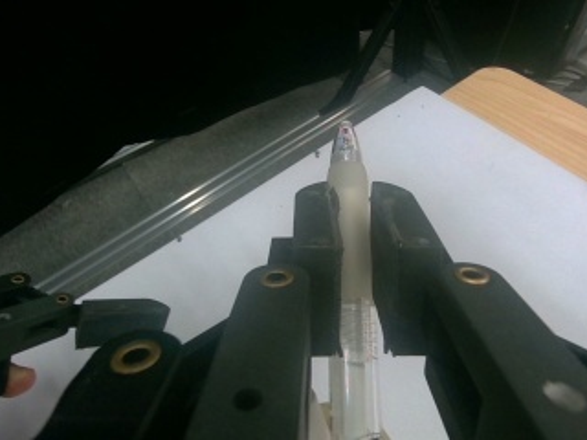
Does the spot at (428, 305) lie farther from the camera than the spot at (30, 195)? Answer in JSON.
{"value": false}

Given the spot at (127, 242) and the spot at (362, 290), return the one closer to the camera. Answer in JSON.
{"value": "spot at (362, 290)"}

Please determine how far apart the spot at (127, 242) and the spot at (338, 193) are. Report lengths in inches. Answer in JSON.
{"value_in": 47.9}

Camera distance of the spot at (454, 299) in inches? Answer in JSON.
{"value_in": 2.6}

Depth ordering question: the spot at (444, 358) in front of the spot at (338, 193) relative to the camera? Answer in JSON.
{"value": true}

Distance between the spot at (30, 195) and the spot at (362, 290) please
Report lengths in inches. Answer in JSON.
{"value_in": 49.6}

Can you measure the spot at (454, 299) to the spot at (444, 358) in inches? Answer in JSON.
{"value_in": 0.5}

